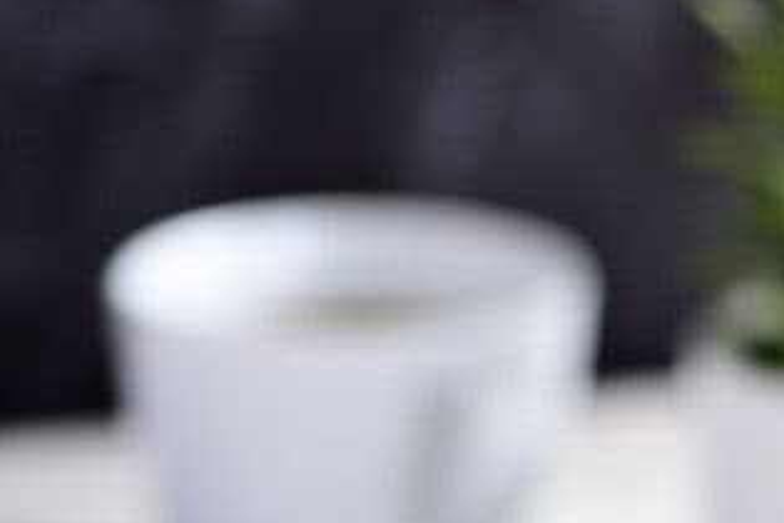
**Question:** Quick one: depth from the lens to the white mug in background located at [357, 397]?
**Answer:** The estimated depth of the white mug in background located at [357, 397] from the camera is 39 inches.

